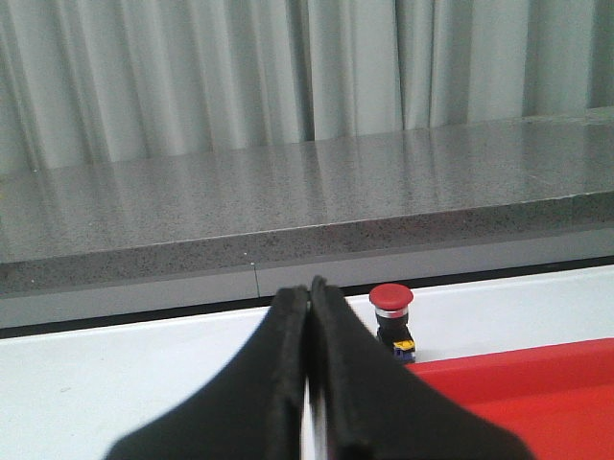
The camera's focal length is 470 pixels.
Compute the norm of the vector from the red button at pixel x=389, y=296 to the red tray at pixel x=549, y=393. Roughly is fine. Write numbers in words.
fifteen centimetres
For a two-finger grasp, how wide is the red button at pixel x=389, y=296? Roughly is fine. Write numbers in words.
four centimetres
